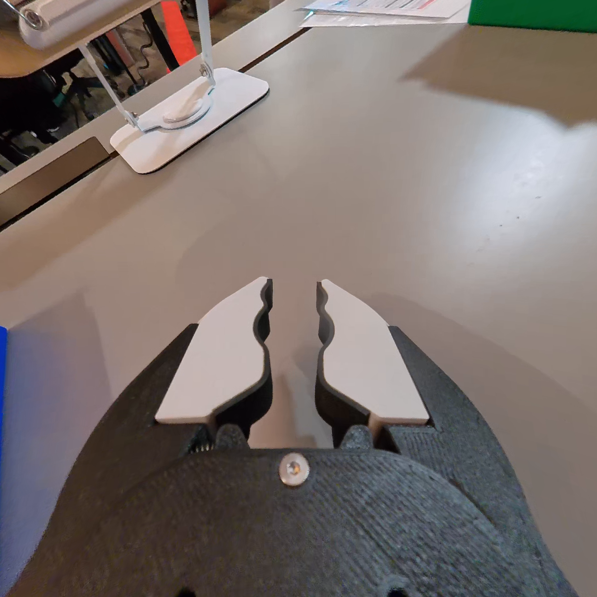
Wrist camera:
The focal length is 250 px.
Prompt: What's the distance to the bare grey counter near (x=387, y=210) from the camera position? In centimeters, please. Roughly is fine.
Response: Approximately 21 cm

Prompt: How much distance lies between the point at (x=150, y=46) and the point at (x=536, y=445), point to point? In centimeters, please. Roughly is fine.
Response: Approximately 476 cm

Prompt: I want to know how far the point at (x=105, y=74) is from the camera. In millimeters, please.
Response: Approximately 2888 mm

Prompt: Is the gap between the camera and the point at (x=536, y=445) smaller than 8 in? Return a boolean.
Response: True

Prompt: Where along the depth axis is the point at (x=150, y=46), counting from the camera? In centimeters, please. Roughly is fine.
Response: Approximately 309 cm

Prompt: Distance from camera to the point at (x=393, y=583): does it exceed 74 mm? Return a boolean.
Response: False

